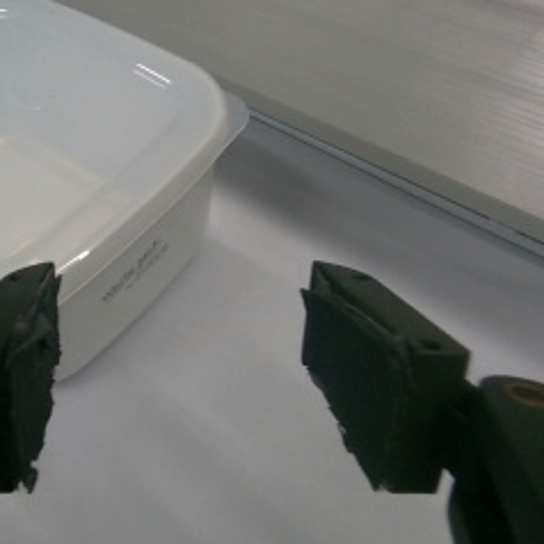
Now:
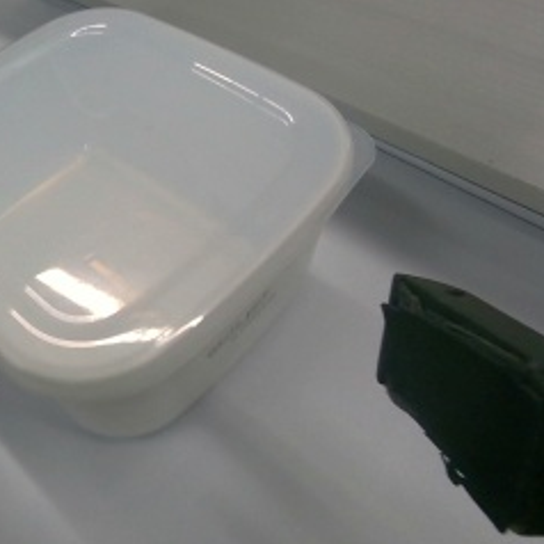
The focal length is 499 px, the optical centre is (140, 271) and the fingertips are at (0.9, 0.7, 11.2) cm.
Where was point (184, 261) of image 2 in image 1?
[73, 210]
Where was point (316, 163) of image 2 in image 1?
[191, 123]
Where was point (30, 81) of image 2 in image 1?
out of view
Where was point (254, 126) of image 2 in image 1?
[139, 93]
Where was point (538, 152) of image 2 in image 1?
[403, 126]
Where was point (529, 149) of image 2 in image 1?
[394, 124]
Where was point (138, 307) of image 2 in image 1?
[30, 250]
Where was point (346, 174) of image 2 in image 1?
[220, 134]
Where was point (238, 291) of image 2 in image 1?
[119, 231]
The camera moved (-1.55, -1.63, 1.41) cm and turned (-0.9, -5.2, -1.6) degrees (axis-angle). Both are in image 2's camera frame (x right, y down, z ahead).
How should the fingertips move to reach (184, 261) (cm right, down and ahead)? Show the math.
Same point in image 1: (73, 210)
Lens distortion: small
Without the rotation = (73, 210) rotated by (0.9, 5.2, 1.6) degrees = (120, 201)
Shift in x = 120 − 184 = -64 px
Pixels from centre = 120 − 140 = -20 px
Depth = (focal length × move right − pixels from centre × move ahead) / shift = (499 × (-1.55) − (-20) × 1.41) / (-64) = (-773.45 − (-28.2)) / (-64) = -745.25 / (-64) = 11.6 cm
Right of the camera = (x − centre x) × depth / focal length = (184 − 140) × 11.6 / 499 = 1.0 cm
Down from the camera = (y − centre y) × depth / focal length = (261 − 271) × 11.6 / 499 = -0.2 cm
Offset = (right, down, depth) − fingertips = (1.0, -0.2, 11.6) − (0.9, 0.7, 11.2) = (0.1, -0.9, 0.4) cm
Between the fingers? maybe
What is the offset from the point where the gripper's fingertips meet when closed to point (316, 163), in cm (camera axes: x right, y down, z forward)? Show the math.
Same point in image 1: (191, 123)
Lens distortion: small
Without the rotation = (191, 123) rotated by (0.9, 5.2, 1.6) degrees = (242, 114)
Shift in x = 242 − 316 = -74 px
Pixels from centre = 242 − 140 = 102 px
Depth = (focal length × move right − pixels from centre × move ahead) / shift = (499 × (-1.55) − 102 × 1.41) / (-74) = (-773.45 − 143.82) / (-74) = -917.27 / (-74) = 12.4 cm
Right of the camera = (x − centre x) × depth / focal length = (316 − 140) × 12.4 / 499 = 4.4 cm
Down from the camera = (y − centre y) × depth / focal length = (163 − 271) × 12.4 / 499 = -2.7 cm
Offset = (right, down, depth) − fingertips = (4.4, -2.7, 12.4) − (0.9, 0.7, 11.2) = (3.5, -3.4, 1.2) cm
Between the fingers? no
